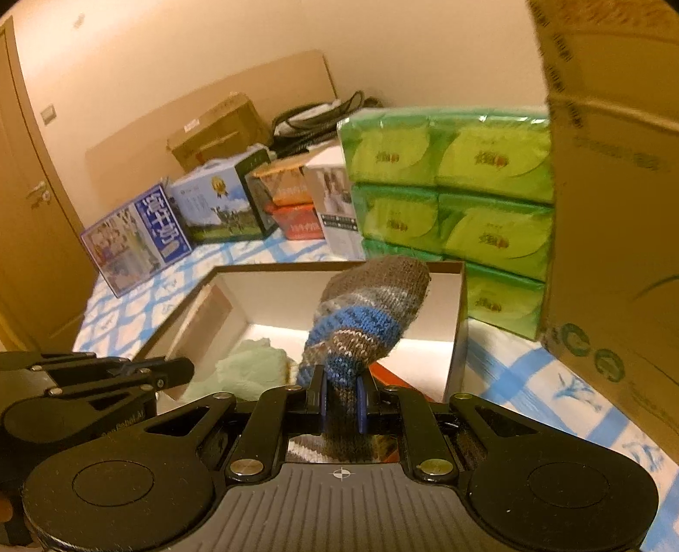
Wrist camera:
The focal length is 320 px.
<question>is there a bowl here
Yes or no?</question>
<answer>no</answer>
